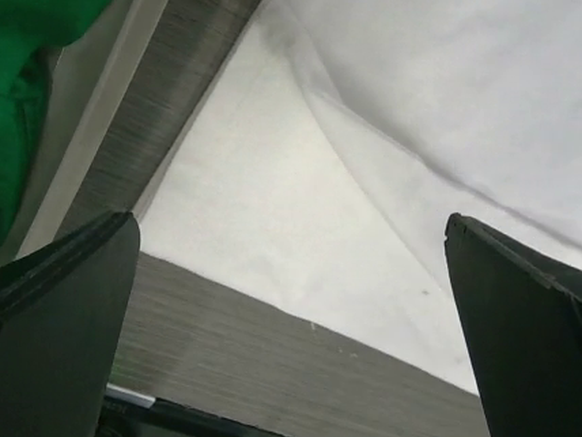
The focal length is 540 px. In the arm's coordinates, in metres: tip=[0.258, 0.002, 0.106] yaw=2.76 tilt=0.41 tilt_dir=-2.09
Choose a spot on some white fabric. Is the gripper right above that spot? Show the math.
White fabric: at (502, 3)
Going straight down, the gripper lands at: (279, 95)
Error right in the image ≈ 0.096 m
Error up in the image ≈ 0.041 m
Image right, in the arm's axes = (cos(yaw), sin(yaw)) = (cos(2.76), sin(2.76)) = (-0.928, 0.372)
Image up, in the arm's axes = (-sin(yaw), cos(yaw)) = (-0.372, -0.928)
Move = error right × image right + error up × image up = 0.096 × (-0.928, 0.372) + 0.041 × (-0.372, -0.928) = (-0.104, -0.002) m
Goal = tip + move = (0.258, 0.002) + (-0.104, -0.002) = (0.154, 0.000) m
Distance to move = √((-0.104)² + (-0.002)²) = 0.104 m
Lined up (within 0.02 m)? 0.104 ≥ 0.02, so no
